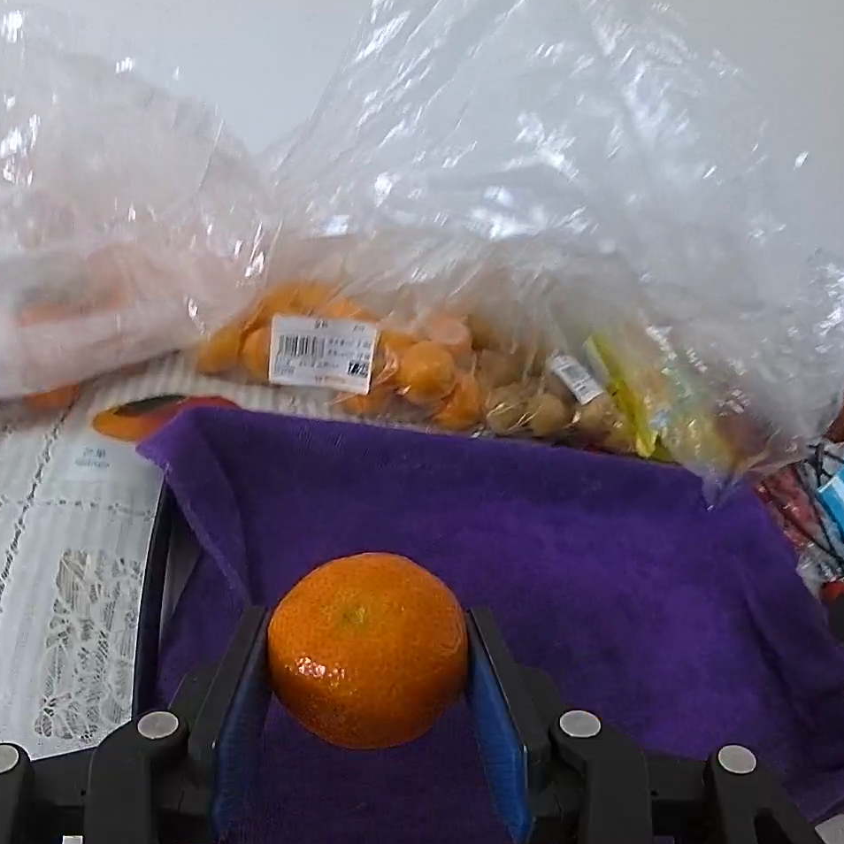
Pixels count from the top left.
Which side edge, left or right, could the purple towel near x=598, y=577 reach only after the longer sideways trip?
left
Suppose someone pokes the purple towel near x=598, y=577 so it slides right in the picture; does it go toward the centre or away from the centre of the frame?
away from the centre
